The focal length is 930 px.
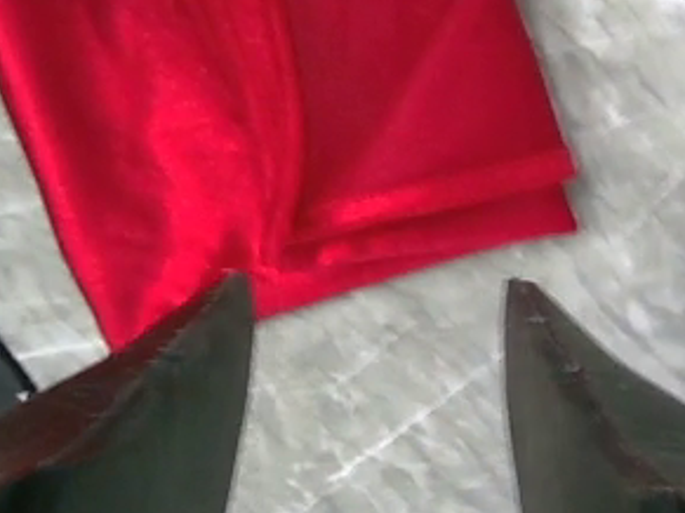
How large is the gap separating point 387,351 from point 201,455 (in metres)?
0.160

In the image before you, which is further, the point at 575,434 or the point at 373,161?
the point at 373,161

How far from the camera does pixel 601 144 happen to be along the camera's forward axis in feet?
0.757

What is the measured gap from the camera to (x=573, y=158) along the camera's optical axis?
0.235 meters

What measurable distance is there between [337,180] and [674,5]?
0.314ft

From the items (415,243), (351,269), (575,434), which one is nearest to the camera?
(575,434)

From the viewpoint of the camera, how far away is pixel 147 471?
9.6 cm

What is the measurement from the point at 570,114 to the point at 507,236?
35mm

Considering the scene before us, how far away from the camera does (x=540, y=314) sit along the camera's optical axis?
0.124 m

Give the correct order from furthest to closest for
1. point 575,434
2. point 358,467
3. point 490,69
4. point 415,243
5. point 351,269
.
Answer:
point 358,467 → point 351,269 → point 415,243 → point 490,69 → point 575,434

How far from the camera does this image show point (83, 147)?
0.916 feet

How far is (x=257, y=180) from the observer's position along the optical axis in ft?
0.884

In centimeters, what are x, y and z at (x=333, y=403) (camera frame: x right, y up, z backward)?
(-0.2, -4.5, -28.9)

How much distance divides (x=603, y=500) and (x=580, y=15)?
17.3 centimetres

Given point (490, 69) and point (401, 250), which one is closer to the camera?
point (490, 69)

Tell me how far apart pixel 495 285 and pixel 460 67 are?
0.065 metres

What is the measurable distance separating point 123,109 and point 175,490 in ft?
0.618

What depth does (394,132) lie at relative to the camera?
231mm

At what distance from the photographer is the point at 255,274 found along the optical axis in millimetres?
279

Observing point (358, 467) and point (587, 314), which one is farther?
point (358, 467)

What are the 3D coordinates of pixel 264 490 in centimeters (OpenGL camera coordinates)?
(-2.5, -7.6, -31.0)

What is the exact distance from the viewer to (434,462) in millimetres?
280

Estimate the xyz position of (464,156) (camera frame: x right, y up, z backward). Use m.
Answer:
(0.030, 0.025, -0.224)
